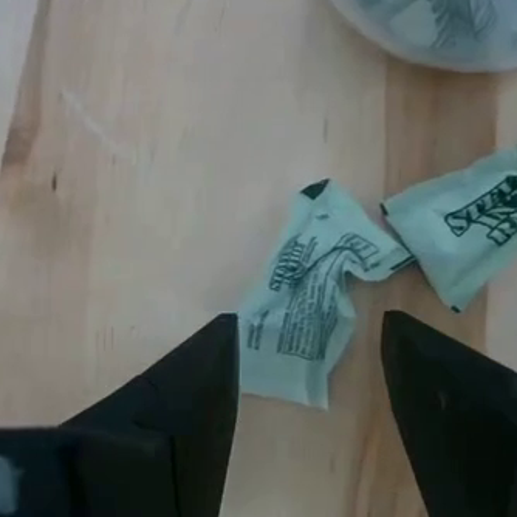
- pre-approach TCP alignment for the pale green-and-white wrapper at (294,311): Left: 0.005 meters, up: 0.006 meters
- depth of the pale green-and-white wrapper at (294,311): 0.108 meters
